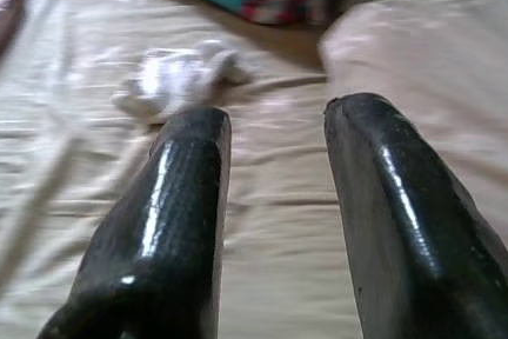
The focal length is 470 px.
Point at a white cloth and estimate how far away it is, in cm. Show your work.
Position in the image: (172, 80)
Edge pixels: (116, 105), (234, 49)
Size in pixels = sqrt((234 - 116)**2 + (105 - 49)**2) = 131 px
Real size ~ 18.9 cm
Distance from the camera = focal length * real size / size in pixels = 470 * 18.9 / 131 = 67.8 cm
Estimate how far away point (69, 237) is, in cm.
51.1
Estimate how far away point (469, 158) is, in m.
0.39
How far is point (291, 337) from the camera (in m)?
0.40
